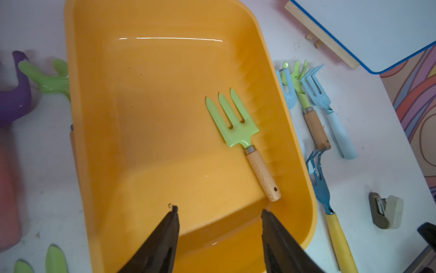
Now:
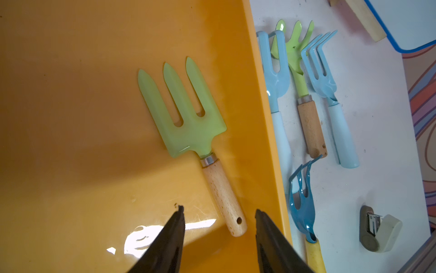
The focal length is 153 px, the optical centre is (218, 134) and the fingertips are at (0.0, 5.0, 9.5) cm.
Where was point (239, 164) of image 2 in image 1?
[270, 153]
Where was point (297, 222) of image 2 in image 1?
[316, 196]
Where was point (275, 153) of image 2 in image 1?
[297, 143]
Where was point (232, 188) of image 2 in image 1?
[268, 168]
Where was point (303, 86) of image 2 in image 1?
[305, 101]
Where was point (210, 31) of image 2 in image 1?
[243, 72]
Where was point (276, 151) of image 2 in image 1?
[297, 142]
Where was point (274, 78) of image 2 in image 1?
[286, 97]
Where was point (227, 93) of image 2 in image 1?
[258, 107]
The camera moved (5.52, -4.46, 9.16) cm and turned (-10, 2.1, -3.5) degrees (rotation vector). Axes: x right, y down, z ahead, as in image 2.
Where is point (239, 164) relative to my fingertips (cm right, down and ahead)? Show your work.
In image 1: (270, 153)
Lens distortion: small
Corrected for the turn = (270, 153) rotated by (10, -2.1, 3.5) degrees = (263, 129)
Shift in y = 129 - 164 = -35 px
Pixels from centre = 129 - 134 = -5 px
Depth = (focal length · move down - pixels from centre · move ahead) / shift = (153 · (-4.46) - (-5) · 9.16) / (-35) = (-682.38 - (-45.8)) / (-35) = -636.58 / (-35) = 18.2 cm
Right of the camera ≈ 2.5 cm
Down from the camera ≈ 3.4 cm
Offset = (right, down, depth) - fingertips = (2.5, 3.4, 18.2) - (0.0, 5.0, 9.5) = (2.5, -1.6, 8.7) cm
If I closed now, would that point be between the fingertips? no
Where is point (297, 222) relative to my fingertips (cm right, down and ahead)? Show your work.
In image 1: (316, 196)
Lens distortion: small
Corrected for the turn = (316, 196) rotated by (10, -2.1, 3.5) degrees = (300, 171)
Shift in y = 171 - 222 = -51 px
Pixels from centre = 171 - 134 = 37 px
Depth = (focal length · move down - pixels from centre · move ahead) / shift = (153 · (-4.46) - 37 · 9.16) / (-51) = (-682.38 - 338.92) / (-51) = -1021.3 / (-51) = 20.0 cm
Right of the camera ≈ 10.3 cm
Down from the camera ≈ 10.9 cm
Offset = (right, down, depth) - fingertips = (10.3, 10.9, 20.0) - (0.0, 5.0, 9.5) = (10.3, 5.9, 10.5) cm
If I closed now, would that point be between the fingertips? no
